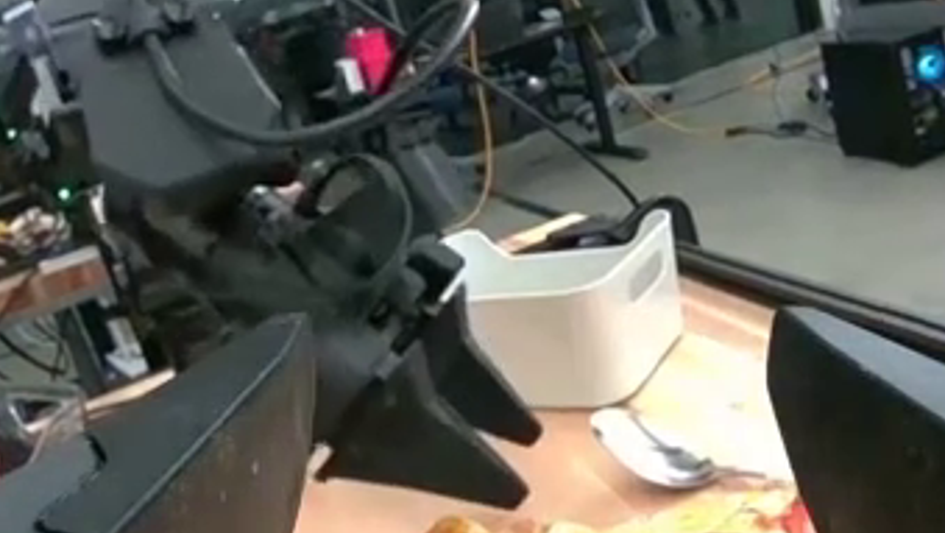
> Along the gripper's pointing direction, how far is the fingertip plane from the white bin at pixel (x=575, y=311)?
About 38.4 centimetres
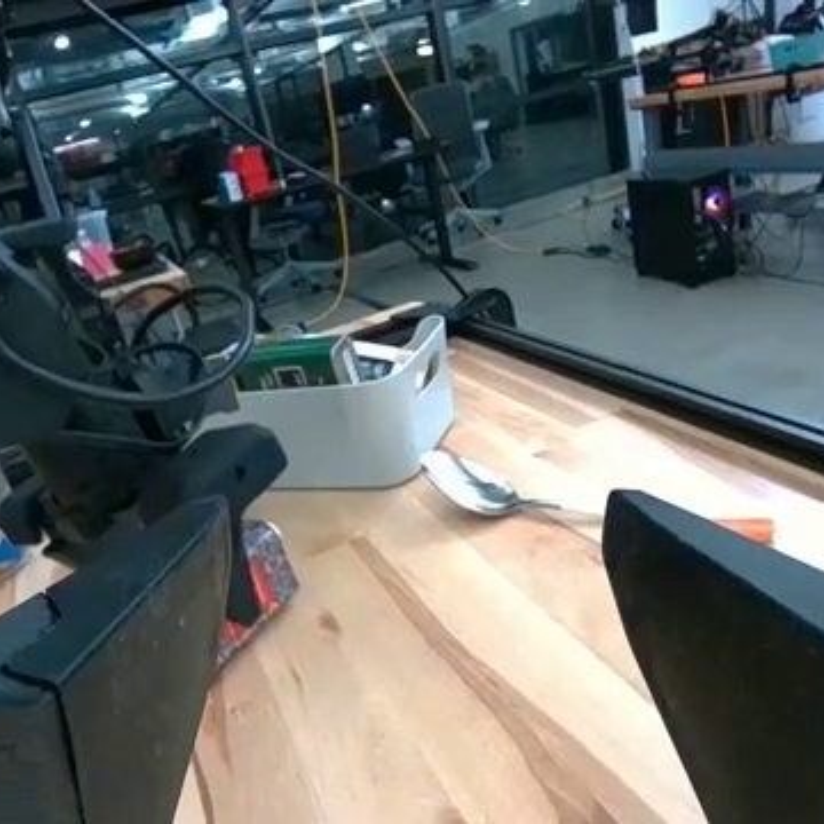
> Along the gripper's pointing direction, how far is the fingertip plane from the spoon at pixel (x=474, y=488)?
About 32.5 centimetres
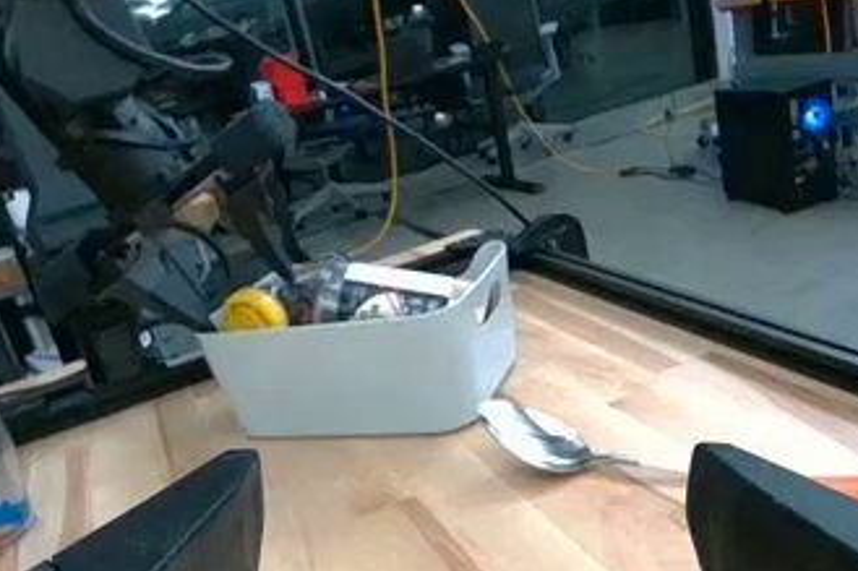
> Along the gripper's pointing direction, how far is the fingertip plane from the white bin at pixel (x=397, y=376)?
About 37.7 centimetres
